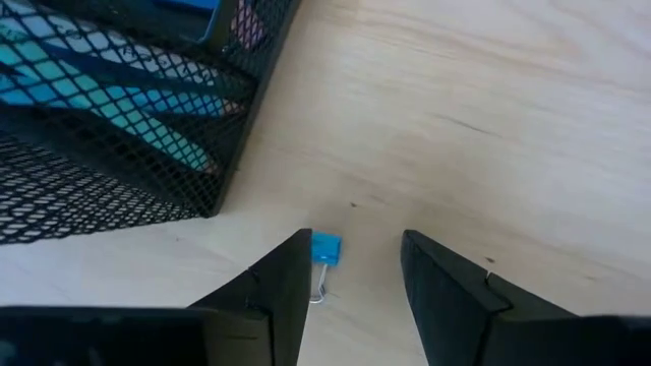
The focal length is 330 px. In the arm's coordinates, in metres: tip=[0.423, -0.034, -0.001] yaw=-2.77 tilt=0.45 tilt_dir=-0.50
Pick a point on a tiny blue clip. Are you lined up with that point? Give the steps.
Tiny blue clip: pixel (324, 249)
Where the gripper would land: (360, 242)
Offset right in the picture ≈ -0.012 m
Offset up in the picture ≈ -0.003 m
Picture right, in the arm's axes = (cos(yaw), sin(yaw)) = (cos(-2.77), sin(-2.77)) = (-0.932, -0.363)
Picture up, in the arm's axes = (-sin(yaw), cos(yaw)) = (0.363, -0.932)
Move = offset right × picture right + offset up × picture up = -0.012 × (-0.932, -0.363) + (-0.003) × (0.363, -0.932) = (0.010, 0.007) m
Goal = tip + move = (0.423, -0.034) + (0.010, 0.007) = (0.433, -0.027) m
Length of the move = √(0.010² + 0.007²) = 0.012 m
Lined up (within 0.02 m)? 0.012 < 0.02, so yes
